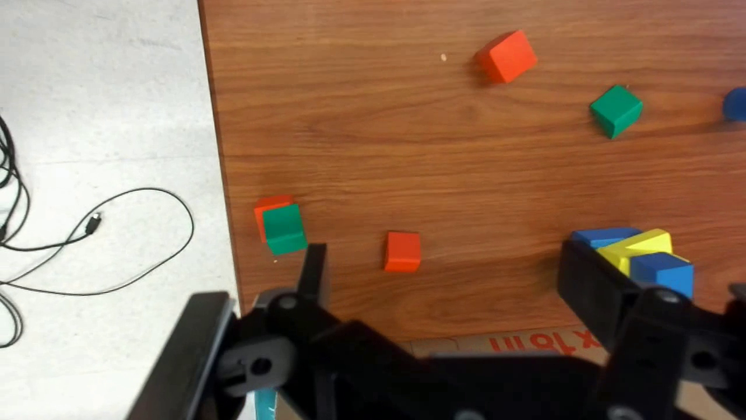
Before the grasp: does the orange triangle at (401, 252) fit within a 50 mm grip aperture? Yes
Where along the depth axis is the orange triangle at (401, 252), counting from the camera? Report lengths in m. The depth is 0.384 m.
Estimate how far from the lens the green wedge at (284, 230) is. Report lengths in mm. About 339 mm from the camera.
